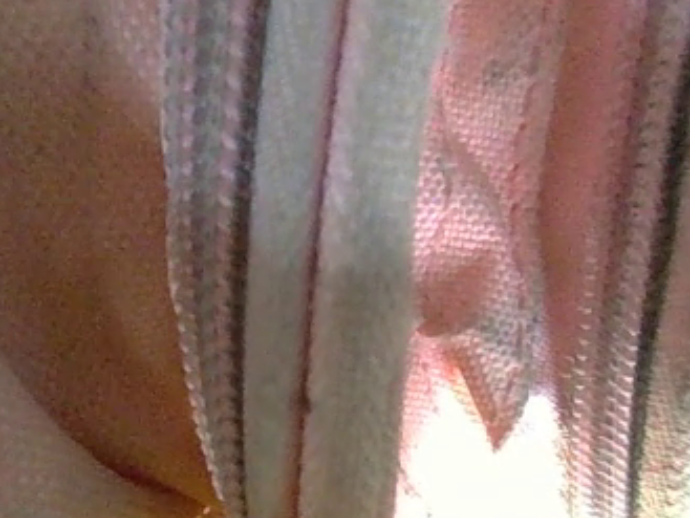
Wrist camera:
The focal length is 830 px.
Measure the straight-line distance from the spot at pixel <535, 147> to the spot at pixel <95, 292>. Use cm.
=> Roughly 4.5 cm
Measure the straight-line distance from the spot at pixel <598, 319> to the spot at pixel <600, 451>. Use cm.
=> Roughly 1.5 cm
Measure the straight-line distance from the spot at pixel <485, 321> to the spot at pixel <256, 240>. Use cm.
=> Roughly 3.0 cm
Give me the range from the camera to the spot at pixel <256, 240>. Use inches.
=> Roughly 2.6 in
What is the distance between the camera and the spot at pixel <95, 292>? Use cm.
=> Roughly 8.0 cm
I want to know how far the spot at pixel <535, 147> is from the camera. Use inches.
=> Roughly 3.3 in
